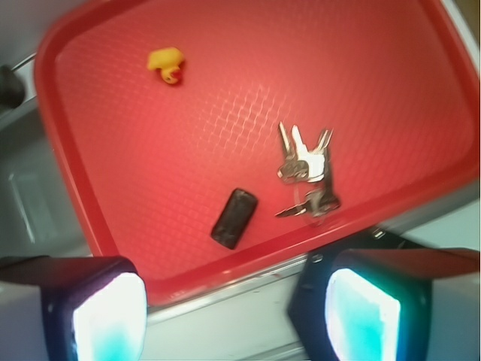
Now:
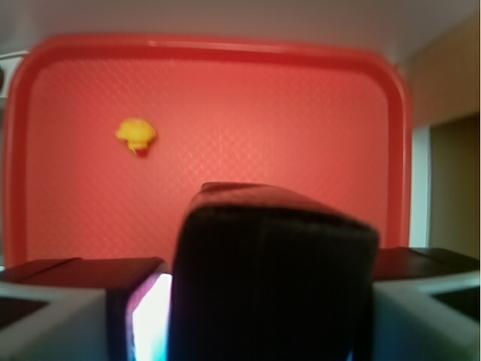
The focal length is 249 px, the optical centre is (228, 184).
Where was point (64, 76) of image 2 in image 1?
[80, 50]
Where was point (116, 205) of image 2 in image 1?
[175, 141]
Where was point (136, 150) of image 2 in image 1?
[171, 74]
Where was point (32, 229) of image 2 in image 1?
[107, 199]
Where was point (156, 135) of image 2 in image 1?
[185, 56]
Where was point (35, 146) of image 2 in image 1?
[80, 123]
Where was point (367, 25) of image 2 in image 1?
out of view
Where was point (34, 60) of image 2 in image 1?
[47, 49]
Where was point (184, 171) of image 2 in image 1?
[225, 80]
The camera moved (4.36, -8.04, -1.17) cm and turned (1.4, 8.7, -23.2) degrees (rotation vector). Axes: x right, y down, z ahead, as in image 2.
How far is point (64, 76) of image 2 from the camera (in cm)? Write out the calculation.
Same point in image 1: (80, 50)
Lens distortion: too large to triangulate
Depth ≈ 23.8 cm
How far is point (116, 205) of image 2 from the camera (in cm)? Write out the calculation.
Same point in image 1: (175, 141)
Lens distortion: small
Corrected for the turn = (175, 141) rotated by (-1.4, -8.7, 23.2) degrees = (156, 120)
Disparity in y = 120 − 205 = -85 px
Pixels from centre = 120 − 184 = -64 px
Depth = (focal length × move down − pixels from centre × move ahead) ÷ disparity = (249 × (-8.04) − (-64) × (-1.17)) ÷ (-85) = (-2001.96 − 74.88) ÷ (-85) = -2076.84 ÷ (-85) = 24.4 cm
